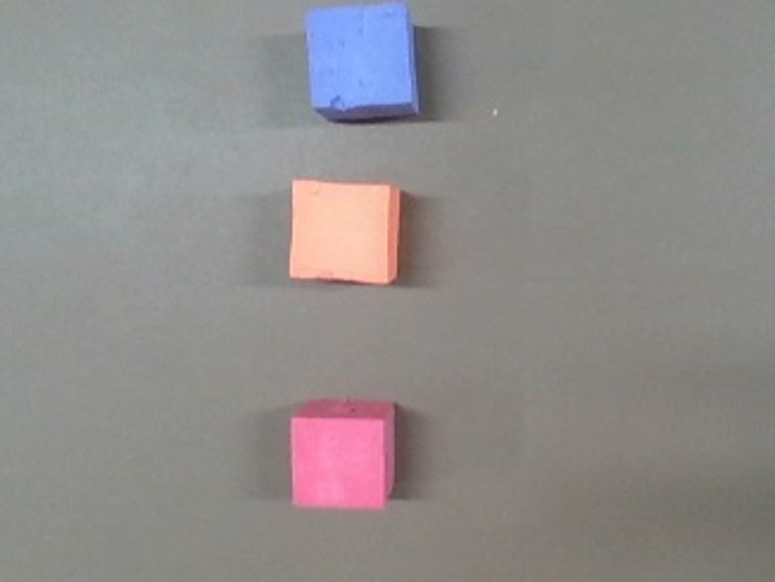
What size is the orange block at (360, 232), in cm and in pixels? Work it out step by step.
Physical size ≈ 6.3 cm
Endpoints: (293, 230), (398, 234)
Size in pixels = √((398 - 293)² + (234 - 230)²) = 105 px
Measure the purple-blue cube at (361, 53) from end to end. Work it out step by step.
Physical size ≈ 6.4 cm
Endpoints: (358, 5), (366, 116)
Size in pixels = √((366 - 358)² + (116 - 5)²) = 111 px
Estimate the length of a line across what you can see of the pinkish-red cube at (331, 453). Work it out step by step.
Physical size ≈ 6.3 cm
Endpoints: (293, 453), (393, 453)
Size in pixels = 393 - 293 = 100 px
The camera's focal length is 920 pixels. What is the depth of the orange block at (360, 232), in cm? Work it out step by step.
Depth = focal length · physical size / size in pixels = 920 · 6.3 / 105 = 55.2 cm
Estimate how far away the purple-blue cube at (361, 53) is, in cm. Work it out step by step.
Depth = focal length · physical size / size in pixels = 920 · 6.4 / 111 = 53.0 cm
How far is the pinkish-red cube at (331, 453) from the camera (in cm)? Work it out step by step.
Depth = focal length · physical size / size in pixels = 920 · 6.3 / 100 = 58.0 cm
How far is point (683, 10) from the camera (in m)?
0.59
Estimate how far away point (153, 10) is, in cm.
60.3
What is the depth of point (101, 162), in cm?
62.0
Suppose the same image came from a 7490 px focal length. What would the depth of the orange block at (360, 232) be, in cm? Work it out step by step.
Depth = focal length · physical size / size in pixels = 7490 · 6.3 / 105 = 449.4 cm
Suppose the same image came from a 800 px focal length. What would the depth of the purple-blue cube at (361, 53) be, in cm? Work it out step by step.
Depth = focal length · physical size / size in pixels = 800 · 6.4 / 111 = 46.1 cm
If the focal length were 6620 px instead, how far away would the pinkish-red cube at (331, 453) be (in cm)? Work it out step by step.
Depth = focal length · physical size / size in pixels = 6620 · 6.3 / 100 = 417.1 cm
